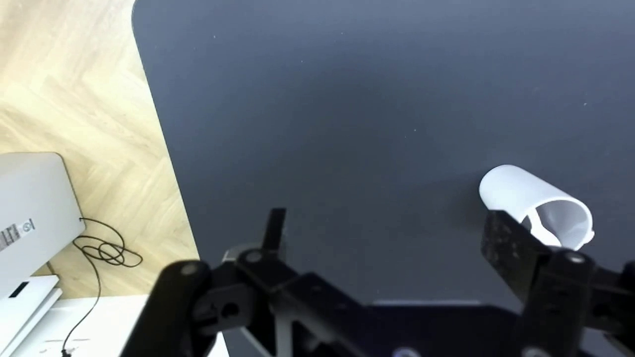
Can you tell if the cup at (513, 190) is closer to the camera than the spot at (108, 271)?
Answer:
yep
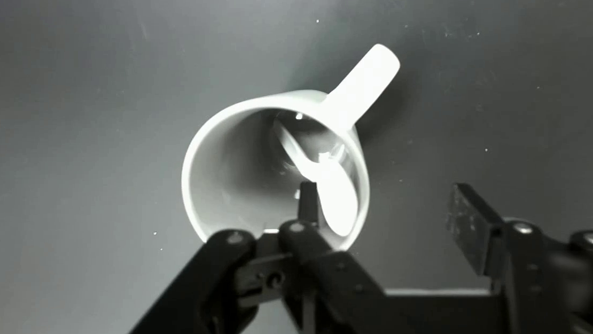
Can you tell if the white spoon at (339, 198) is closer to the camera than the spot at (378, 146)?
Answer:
yep
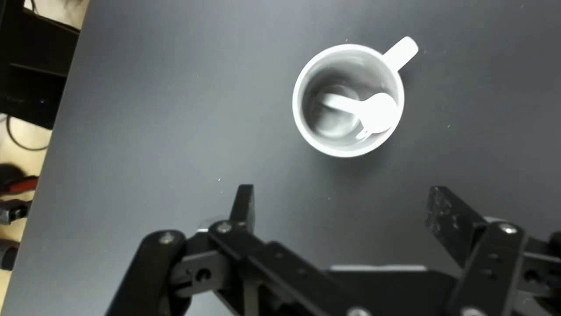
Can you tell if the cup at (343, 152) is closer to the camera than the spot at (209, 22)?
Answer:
yep
